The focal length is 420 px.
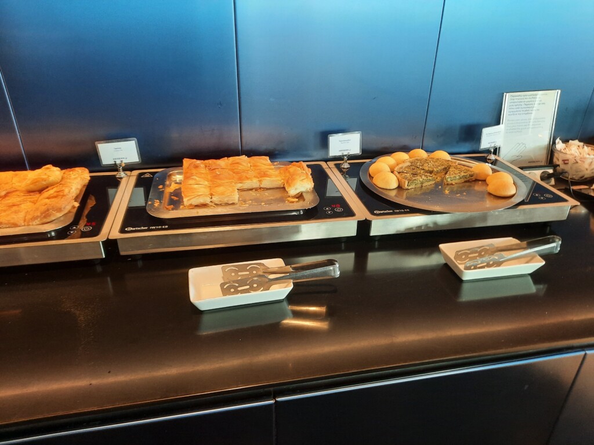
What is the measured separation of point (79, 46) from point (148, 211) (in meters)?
0.49

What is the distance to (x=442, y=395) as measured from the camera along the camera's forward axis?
30.8 inches

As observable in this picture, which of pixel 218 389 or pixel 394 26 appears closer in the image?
pixel 218 389

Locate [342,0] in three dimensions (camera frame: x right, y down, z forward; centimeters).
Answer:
(12, -60, 113)

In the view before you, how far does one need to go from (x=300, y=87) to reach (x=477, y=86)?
570mm

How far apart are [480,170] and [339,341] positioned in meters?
0.70

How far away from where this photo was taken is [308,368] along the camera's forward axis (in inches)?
27.8

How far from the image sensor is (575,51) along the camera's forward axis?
132 centimetres

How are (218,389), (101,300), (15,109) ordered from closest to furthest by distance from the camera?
(218,389), (101,300), (15,109)

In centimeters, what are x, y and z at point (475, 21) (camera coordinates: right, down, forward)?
(52, -59, 122)

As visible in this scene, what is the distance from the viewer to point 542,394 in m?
0.84

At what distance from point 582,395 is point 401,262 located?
1.49 feet

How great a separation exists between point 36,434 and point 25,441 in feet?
0.06

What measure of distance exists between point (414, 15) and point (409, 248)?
67cm

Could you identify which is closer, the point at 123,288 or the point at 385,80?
the point at 123,288

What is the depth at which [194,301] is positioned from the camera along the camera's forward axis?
30.8 inches

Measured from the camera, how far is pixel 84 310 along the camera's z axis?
81 cm

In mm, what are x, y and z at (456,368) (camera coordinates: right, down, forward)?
(290, 266, 759)

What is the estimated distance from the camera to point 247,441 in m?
0.75

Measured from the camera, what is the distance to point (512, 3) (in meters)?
1.21

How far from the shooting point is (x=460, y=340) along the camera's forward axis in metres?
0.77

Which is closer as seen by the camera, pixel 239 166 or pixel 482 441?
pixel 482 441

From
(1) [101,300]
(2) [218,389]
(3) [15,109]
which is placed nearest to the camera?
(2) [218,389]
